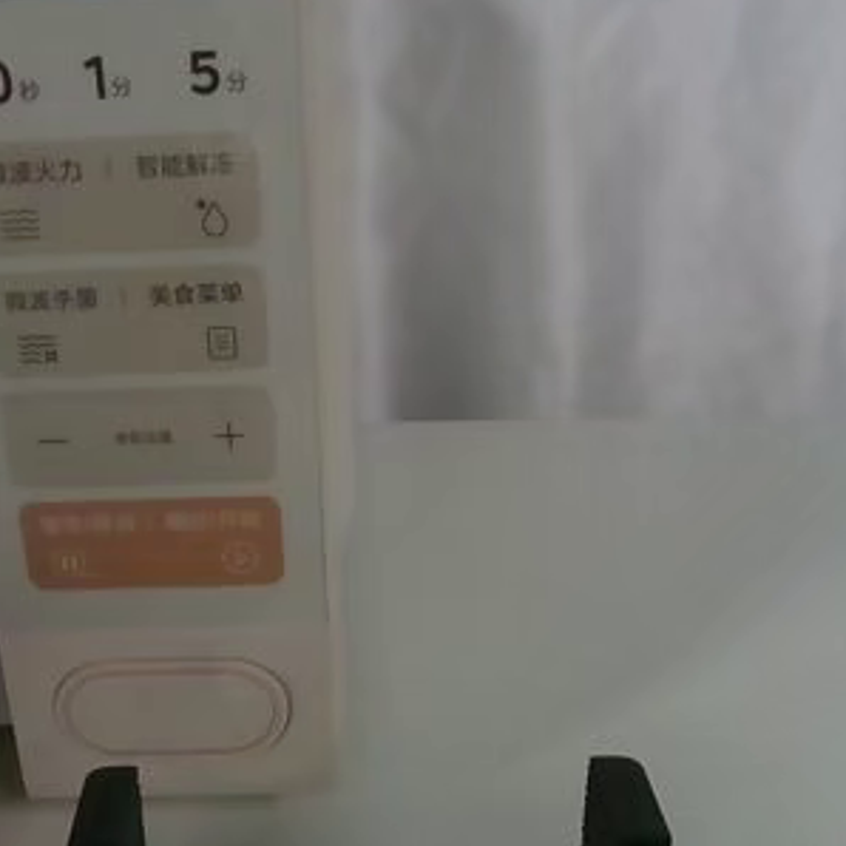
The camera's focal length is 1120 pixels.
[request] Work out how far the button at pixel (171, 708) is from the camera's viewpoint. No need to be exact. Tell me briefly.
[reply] Seen from the camera, the button at pixel (171, 708) lies at a depth of 272 mm.
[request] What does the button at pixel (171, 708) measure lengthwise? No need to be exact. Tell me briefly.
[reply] At full length, the button at pixel (171, 708) measures close to 56 mm.
